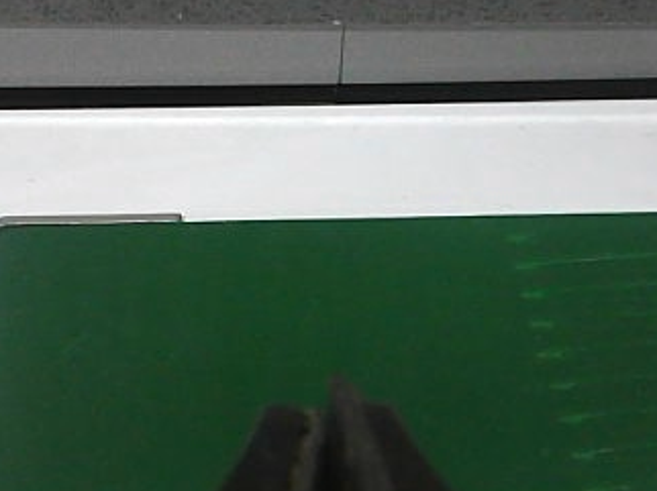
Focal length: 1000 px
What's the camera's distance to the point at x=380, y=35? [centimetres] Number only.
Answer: 56.7
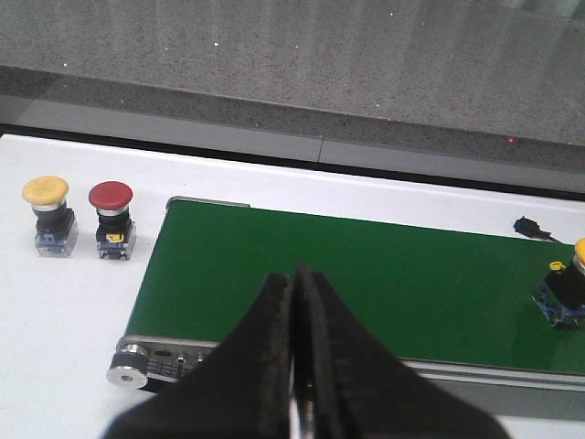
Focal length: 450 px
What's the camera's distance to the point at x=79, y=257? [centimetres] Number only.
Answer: 45.0
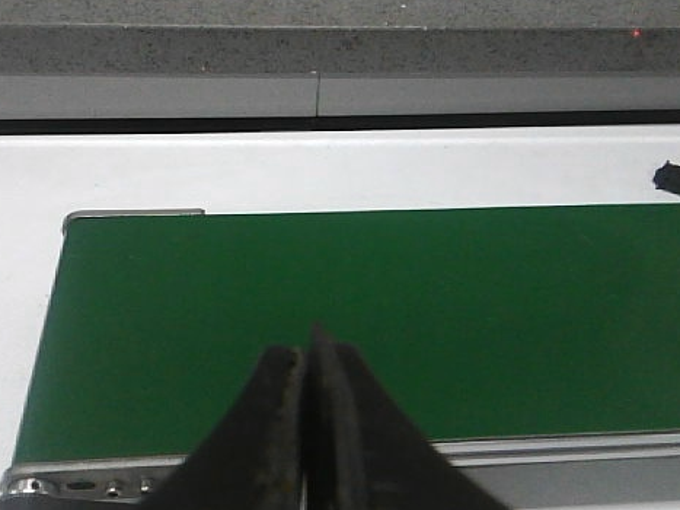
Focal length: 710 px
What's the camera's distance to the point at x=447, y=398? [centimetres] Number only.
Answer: 33.8
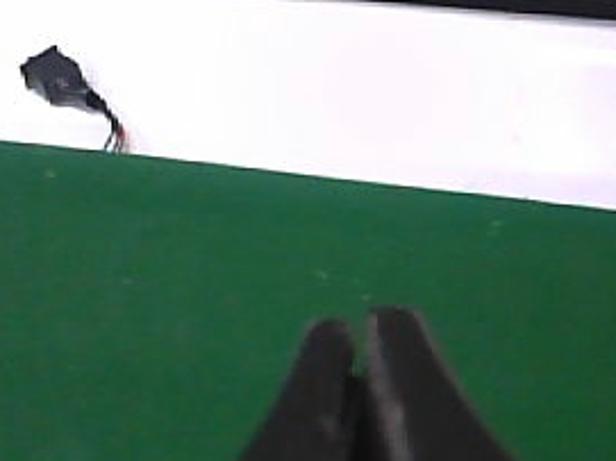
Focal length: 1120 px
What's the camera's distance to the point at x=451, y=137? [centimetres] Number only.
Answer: 49.2
